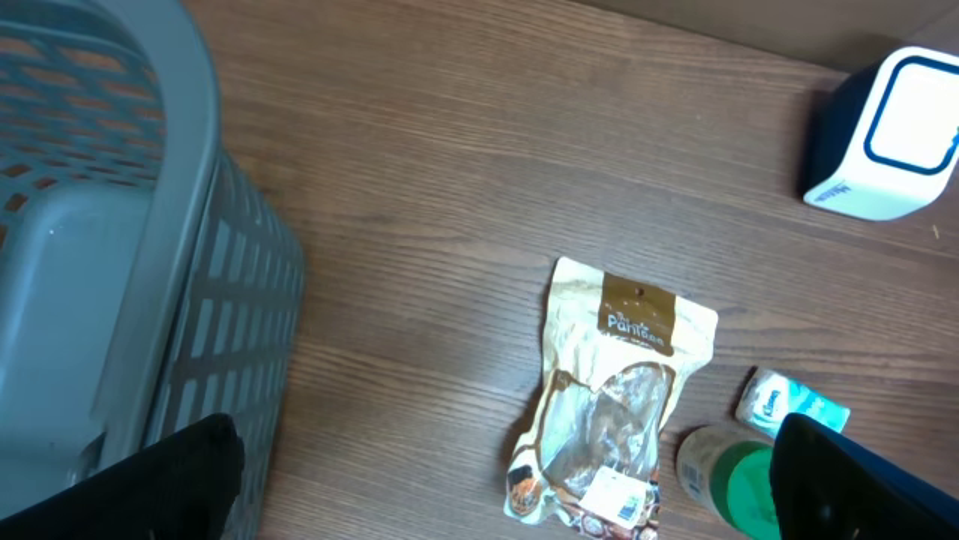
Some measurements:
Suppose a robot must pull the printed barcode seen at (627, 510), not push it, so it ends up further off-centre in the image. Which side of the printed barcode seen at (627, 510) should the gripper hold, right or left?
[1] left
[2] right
2
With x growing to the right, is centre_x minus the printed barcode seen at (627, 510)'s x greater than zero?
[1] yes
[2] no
2
